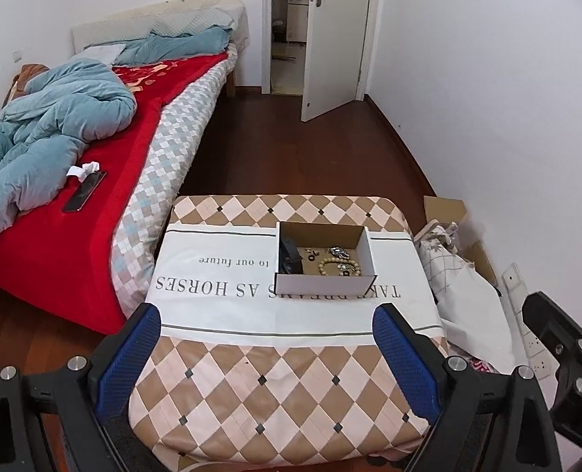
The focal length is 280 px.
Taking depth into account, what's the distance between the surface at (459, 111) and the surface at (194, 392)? 147.1 centimetres
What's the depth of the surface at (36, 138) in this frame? 65.2 centimetres
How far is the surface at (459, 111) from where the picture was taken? 107.3 centimetres
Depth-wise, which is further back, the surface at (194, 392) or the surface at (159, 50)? The surface at (159, 50)
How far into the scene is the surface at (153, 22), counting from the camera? 153.8 centimetres
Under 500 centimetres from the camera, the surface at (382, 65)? Yes
